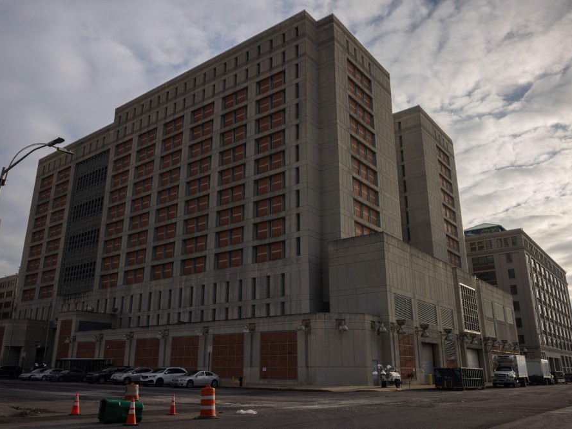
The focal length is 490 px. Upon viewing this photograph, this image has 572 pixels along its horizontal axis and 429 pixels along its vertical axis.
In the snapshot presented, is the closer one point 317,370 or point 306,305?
point 317,370

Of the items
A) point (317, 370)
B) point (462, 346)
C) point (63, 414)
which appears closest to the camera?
point (63, 414)

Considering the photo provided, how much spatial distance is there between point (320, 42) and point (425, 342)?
44.0 meters

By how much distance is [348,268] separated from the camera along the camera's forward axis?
57.4 metres

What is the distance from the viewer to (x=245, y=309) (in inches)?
2529

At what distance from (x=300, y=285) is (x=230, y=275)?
1207cm

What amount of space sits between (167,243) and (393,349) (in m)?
40.0

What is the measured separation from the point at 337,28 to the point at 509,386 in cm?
5212

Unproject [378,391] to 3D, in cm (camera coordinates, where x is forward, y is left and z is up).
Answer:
(3954, -741, -1424)

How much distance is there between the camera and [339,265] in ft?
191

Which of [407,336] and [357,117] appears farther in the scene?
[357,117]

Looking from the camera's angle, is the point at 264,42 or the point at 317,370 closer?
the point at 317,370

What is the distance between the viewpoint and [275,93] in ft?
232

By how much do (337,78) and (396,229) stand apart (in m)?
24.0

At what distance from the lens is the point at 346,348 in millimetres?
49152

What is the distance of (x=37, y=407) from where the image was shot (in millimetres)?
21911

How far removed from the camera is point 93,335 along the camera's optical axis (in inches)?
2805

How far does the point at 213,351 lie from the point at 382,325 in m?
19.2

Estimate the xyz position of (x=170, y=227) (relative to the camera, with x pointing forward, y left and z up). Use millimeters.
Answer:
(77692, 18337, -1986)

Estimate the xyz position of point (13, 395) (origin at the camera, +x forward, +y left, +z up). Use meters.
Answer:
(28.18, 15.76, -10.47)

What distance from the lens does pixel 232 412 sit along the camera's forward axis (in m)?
20.4

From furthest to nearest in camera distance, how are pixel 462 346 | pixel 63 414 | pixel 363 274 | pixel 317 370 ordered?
pixel 462 346 → pixel 363 274 → pixel 317 370 → pixel 63 414

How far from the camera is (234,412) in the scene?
20411 mm
